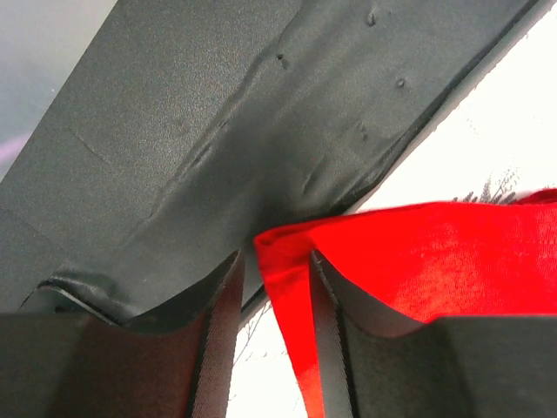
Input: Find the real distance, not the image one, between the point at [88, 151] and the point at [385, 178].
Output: 12.5 centimetres
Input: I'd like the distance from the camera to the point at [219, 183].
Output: 14.5 centimetres
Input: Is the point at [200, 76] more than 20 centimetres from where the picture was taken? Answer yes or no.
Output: No
